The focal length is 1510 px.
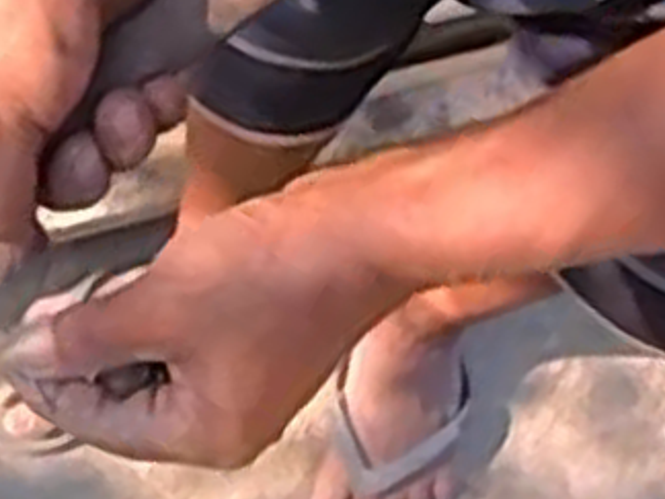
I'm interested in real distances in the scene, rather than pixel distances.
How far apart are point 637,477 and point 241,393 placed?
2.622 feet

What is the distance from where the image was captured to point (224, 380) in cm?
47.9

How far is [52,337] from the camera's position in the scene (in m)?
0.50

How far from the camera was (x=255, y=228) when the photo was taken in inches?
18.73

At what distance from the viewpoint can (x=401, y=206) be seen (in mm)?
461

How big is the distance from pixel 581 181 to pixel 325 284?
3.38 inches

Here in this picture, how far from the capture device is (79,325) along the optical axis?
19.52 inches

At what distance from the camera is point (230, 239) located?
0.48 m

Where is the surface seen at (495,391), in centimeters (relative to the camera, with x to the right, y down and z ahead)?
(12.8, 11.2, 122.3)

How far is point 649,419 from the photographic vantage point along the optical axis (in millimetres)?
1239

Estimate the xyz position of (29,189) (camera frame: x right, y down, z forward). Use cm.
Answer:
(-10.1, -2.0, 49.4)

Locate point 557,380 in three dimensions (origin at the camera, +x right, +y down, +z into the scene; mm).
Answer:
(179, 105, 1241)

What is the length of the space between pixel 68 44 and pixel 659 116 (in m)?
0.18

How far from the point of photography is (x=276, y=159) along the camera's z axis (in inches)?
38.26

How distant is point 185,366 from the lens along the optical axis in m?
0.49

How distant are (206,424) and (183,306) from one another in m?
0.04

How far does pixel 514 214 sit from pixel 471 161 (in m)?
0.02
